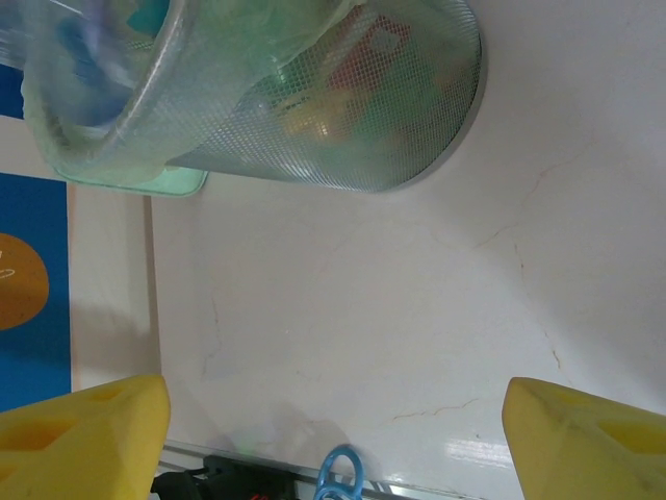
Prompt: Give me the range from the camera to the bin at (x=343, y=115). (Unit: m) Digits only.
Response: 0.269

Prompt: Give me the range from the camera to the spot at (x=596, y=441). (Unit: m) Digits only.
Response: 0.065

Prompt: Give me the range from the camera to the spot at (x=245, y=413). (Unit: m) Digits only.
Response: 0.578

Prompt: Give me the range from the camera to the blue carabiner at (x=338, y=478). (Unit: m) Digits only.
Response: 0.456

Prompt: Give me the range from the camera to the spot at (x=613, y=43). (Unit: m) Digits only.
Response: 0.298

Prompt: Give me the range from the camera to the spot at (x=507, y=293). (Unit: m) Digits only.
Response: 0.342

